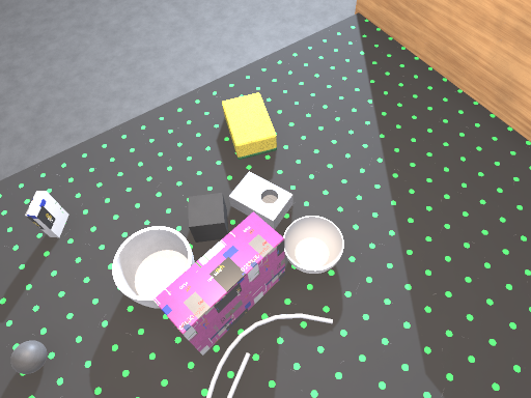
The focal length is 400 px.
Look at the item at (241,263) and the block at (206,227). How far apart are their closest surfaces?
Around 47 mm

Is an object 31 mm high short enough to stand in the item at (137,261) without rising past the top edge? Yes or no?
Yes

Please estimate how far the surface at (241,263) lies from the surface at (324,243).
Around 174 mm

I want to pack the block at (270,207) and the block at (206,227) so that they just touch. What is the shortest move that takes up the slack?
Around 9 mm

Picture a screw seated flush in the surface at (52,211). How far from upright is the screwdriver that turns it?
Around 90 degrees

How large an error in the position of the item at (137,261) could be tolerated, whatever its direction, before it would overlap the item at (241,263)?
Around 16 mm

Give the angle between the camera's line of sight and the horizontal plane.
Around 58 degrees

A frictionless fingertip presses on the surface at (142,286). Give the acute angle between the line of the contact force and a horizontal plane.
Around 89 degrees

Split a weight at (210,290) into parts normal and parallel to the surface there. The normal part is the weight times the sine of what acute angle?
Around 90 degrees

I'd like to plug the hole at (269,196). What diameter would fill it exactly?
Around 26 mm

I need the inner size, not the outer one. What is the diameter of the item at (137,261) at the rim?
Around 94 mm

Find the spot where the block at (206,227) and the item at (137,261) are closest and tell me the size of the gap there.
Around 17 mm

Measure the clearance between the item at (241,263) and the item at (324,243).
Around 8 mm

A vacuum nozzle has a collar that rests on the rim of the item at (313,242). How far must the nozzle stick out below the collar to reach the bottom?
Around 36 mm

